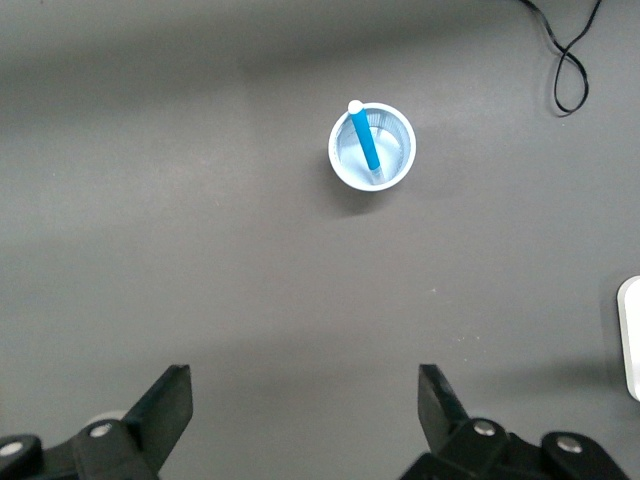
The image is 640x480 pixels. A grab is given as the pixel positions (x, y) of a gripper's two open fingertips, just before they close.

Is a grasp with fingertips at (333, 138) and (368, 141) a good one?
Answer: No

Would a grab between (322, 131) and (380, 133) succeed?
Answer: Yes

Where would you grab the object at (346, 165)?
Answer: [[321, 141], [380, 139]]

